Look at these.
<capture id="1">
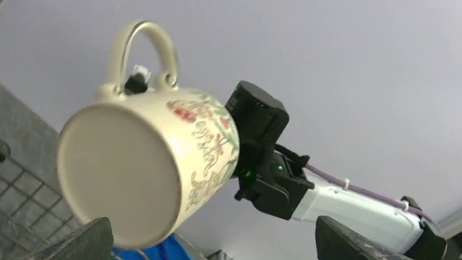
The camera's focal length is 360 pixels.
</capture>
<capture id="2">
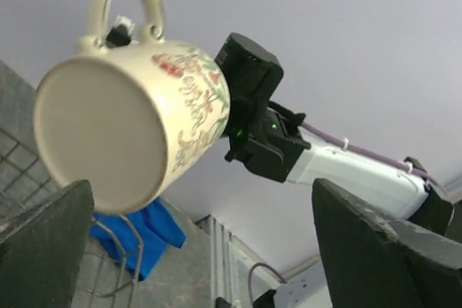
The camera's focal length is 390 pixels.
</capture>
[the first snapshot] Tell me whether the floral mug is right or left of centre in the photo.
Left.
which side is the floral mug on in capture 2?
Left.
